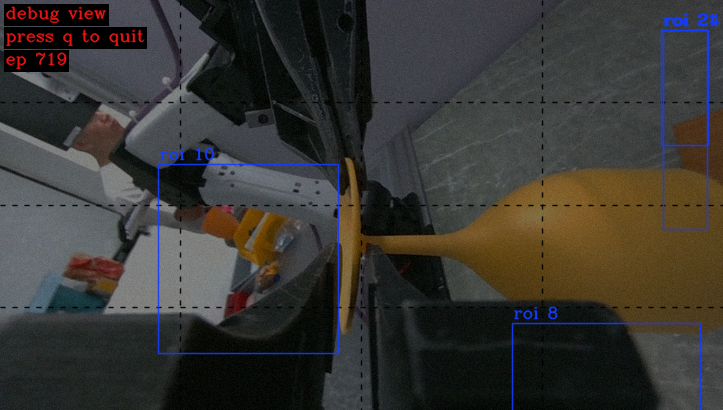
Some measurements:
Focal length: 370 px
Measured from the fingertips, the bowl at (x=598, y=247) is 10.2 cm away.
